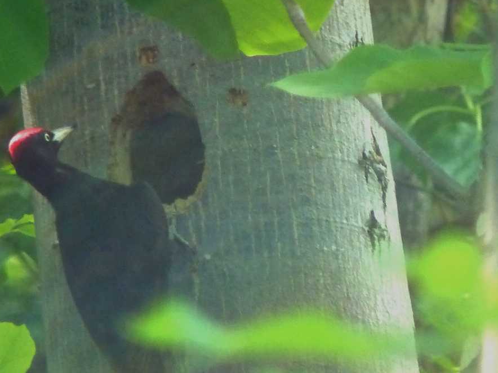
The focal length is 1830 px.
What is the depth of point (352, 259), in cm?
201.6
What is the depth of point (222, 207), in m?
2.030
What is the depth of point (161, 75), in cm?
209.0
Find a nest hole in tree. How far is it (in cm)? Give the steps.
Position in the image: (158, 139)
Edges: (141, 77), (176, 201)
Span in the image = √((176 - 141)² + (201 - 77)²) = 129 px
Real span ≈ 14.8 cm
Distance = focal length · real span / span in the image = 1830 · 14.8 / 129 = 210.0 cm
